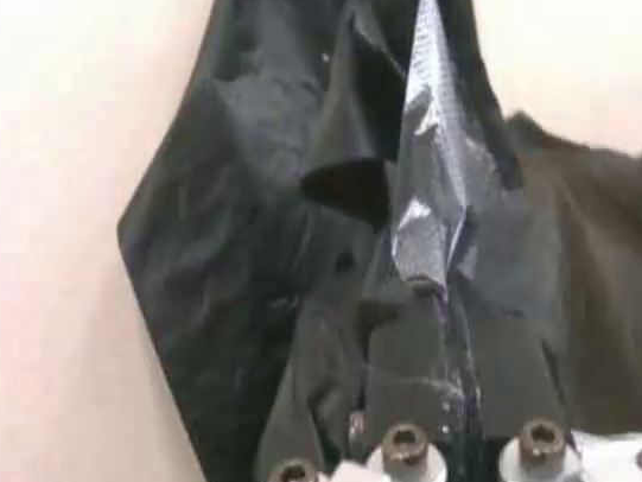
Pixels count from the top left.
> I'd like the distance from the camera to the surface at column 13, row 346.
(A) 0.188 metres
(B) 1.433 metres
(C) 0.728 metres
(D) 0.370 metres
D
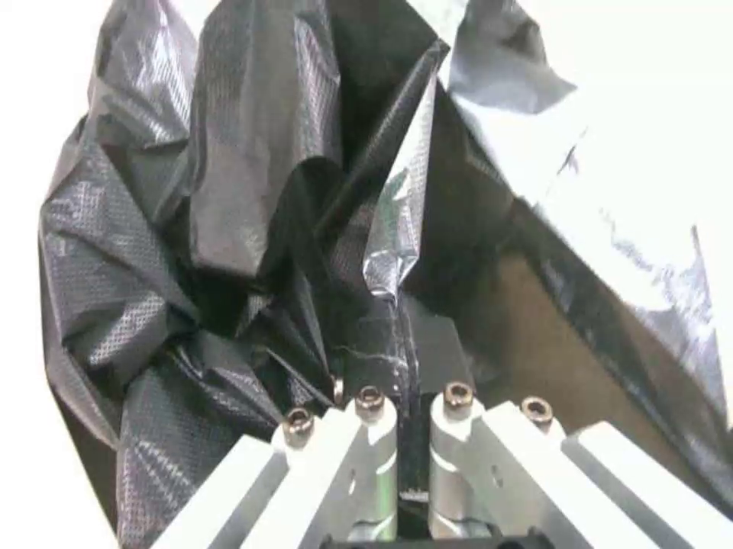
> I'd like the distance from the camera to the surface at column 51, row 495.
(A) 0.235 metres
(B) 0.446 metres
A
